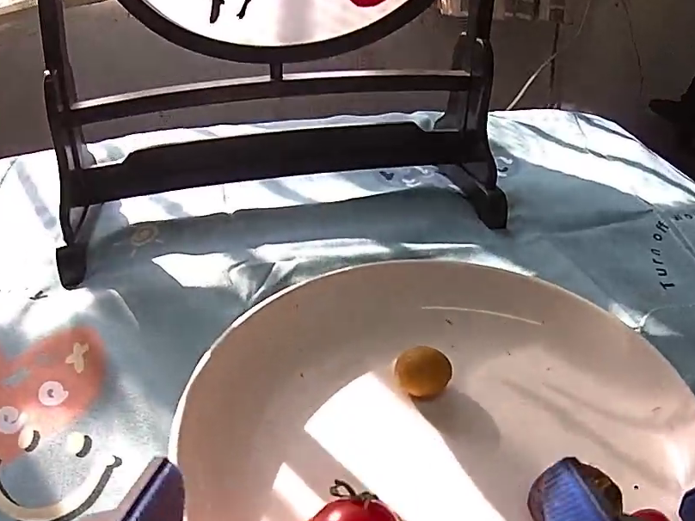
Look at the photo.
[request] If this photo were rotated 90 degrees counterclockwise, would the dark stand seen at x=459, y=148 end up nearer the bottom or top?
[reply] top
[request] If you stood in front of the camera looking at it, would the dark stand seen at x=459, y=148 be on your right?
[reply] no
